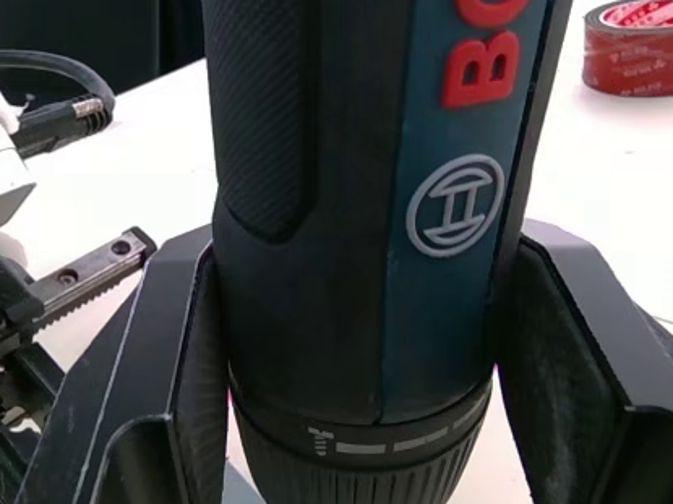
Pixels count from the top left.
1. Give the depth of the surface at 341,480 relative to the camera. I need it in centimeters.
8.4
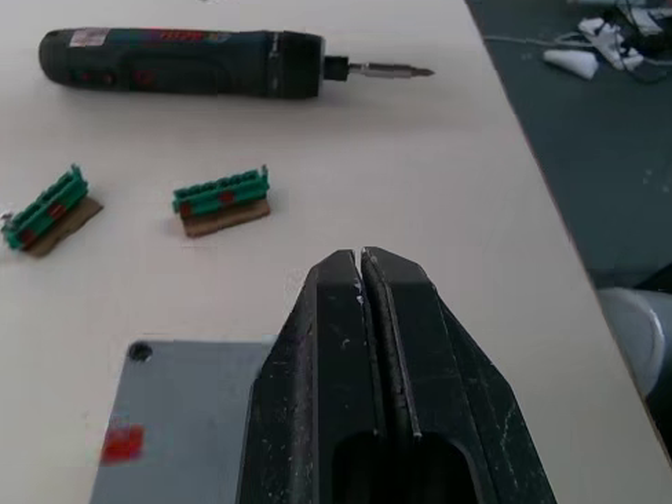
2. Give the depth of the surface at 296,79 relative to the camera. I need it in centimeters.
29.6
